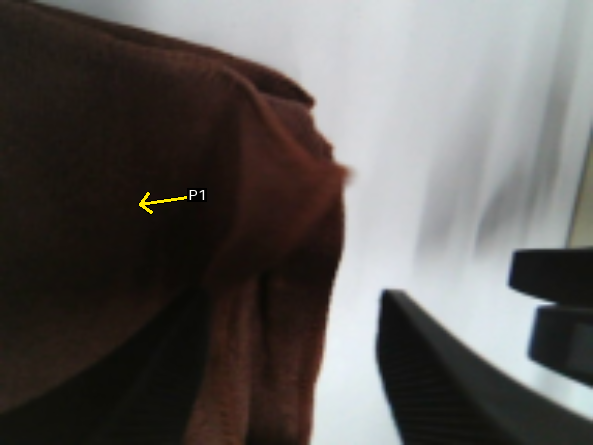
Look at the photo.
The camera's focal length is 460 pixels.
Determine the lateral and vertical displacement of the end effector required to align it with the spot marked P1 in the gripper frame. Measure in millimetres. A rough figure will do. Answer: 42 mm to the left, 28 mm up
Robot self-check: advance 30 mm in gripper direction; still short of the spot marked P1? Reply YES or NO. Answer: NO
